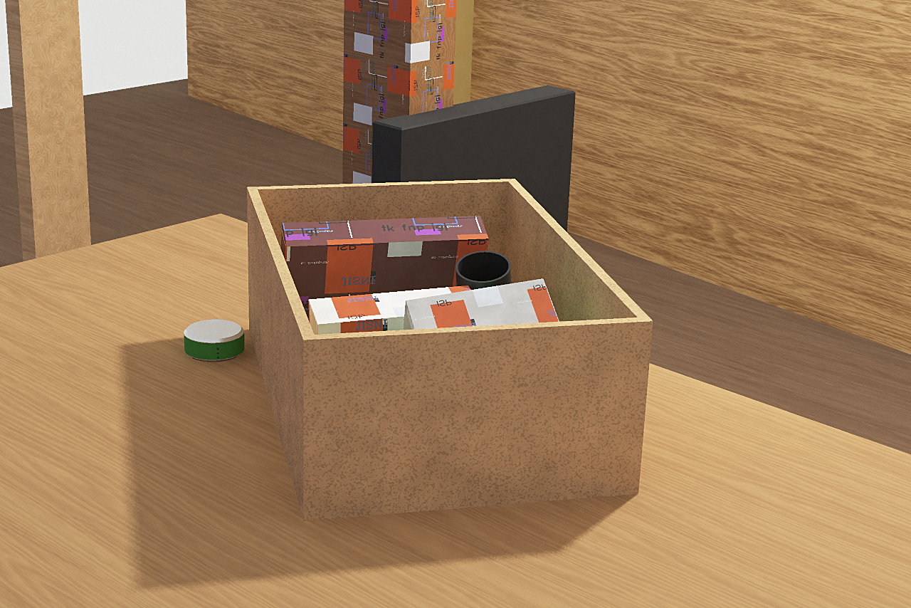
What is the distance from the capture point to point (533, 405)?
173.2 cm

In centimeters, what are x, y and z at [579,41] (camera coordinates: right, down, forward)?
(41.3, -87.2, 504.6)

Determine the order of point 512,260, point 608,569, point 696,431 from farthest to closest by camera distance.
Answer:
point 512,260, point 696,431, point 608,569

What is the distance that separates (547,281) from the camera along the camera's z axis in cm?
208.6

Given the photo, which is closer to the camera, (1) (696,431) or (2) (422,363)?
(2) (422,363)

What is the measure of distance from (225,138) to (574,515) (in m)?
4.803

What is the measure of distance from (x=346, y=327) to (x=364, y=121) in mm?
1605

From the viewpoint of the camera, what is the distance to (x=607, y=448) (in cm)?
177.5

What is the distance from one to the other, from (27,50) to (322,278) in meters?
2.343

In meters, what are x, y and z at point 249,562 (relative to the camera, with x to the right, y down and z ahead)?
(-0.221, 0.276, 1.627)

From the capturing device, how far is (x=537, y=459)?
5.769 feet

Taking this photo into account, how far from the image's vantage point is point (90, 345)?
218.3 cm

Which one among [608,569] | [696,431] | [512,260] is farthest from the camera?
[512,260]

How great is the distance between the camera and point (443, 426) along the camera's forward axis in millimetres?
1715

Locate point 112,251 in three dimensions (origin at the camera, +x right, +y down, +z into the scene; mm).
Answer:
(-582, -89, 2579)

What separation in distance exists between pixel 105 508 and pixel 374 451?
315mm

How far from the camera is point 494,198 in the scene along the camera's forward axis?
2.265 meters

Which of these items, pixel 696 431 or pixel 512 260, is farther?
pixel 512 260

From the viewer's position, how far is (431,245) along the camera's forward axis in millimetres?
2076

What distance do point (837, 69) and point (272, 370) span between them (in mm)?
2779

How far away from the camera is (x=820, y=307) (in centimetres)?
450.6

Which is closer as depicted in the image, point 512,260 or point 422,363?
point 422,363

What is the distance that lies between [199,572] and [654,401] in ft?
2.381
